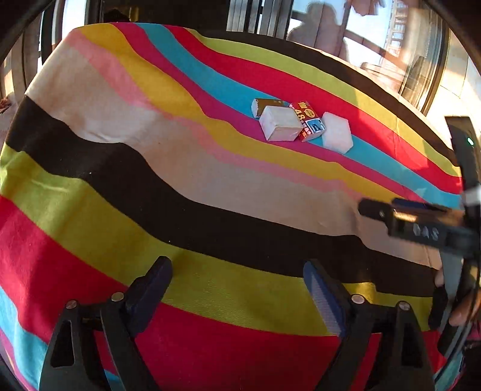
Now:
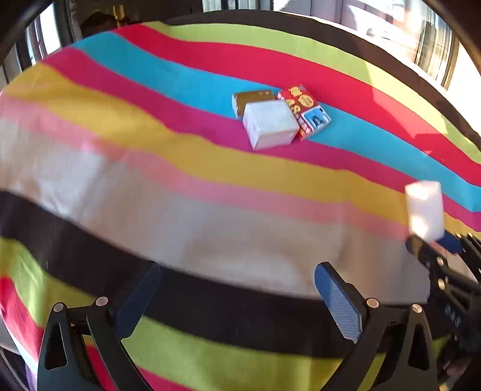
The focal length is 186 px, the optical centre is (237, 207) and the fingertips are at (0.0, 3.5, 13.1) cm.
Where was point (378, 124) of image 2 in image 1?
[362, 137]
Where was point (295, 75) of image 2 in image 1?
[300, 93]
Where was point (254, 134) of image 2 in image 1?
[270, 127]
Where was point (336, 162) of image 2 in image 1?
[328, 157]
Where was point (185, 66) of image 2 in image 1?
[216, 71]
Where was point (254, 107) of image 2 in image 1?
[272, 108]
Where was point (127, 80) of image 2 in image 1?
[174, 66]
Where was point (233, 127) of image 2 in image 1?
[251, 123]
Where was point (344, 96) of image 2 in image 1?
[337, 114]
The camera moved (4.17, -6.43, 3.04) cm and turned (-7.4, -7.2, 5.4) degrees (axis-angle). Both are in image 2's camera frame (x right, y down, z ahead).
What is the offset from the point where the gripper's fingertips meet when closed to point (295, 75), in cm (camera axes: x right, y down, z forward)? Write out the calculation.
In image 1: (300, 93)
Lens distortion: too large to triangulate
Depth by eye ≈ 19.7 cm
Right of the camera ≈ 7.9 cm
Down from the camera ≈ -17.9 cm
Offset = (right, down, depth) - fingertips = (7.9, -17.9, 19.7) - (0.0, 3.5, 13.1) = (7.9, -21.4, 6.6) cm
Between the fingers? no
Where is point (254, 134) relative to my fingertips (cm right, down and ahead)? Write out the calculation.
In image 1: (270, 127)
Lens distortion: too large to triangulate
Depth by eye ≈ 17.0 cm
Right of the camera ≈ 1.6 cm
Down from the camera ≈ -7.1 cm
Offset = (right, down, depth) - fingertips = (1.6, -7.1, 17.0) - (0.0, 3.5, 13.1) = (1.6, -10.6, 3.9) cm
Between the fingers? no
